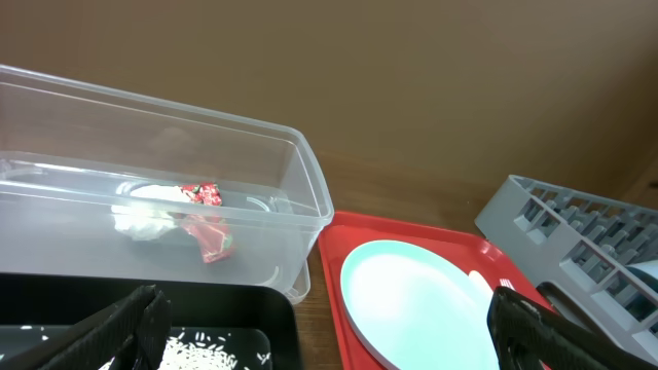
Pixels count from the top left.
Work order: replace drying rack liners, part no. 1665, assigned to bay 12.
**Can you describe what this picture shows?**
Between two dark gripper fingers, a clear bin holding crumpled white and red items sits by a black tray with white specks, next to a red tray with a pale plate and a grey slotted rack.

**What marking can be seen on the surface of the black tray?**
Scattered small white specks

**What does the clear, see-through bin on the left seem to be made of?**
Transparent plastic

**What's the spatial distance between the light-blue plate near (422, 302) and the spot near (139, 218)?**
11.4 inches

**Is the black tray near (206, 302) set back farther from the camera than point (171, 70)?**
No

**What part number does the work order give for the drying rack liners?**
1665

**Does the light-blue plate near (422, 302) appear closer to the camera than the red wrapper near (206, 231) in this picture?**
No

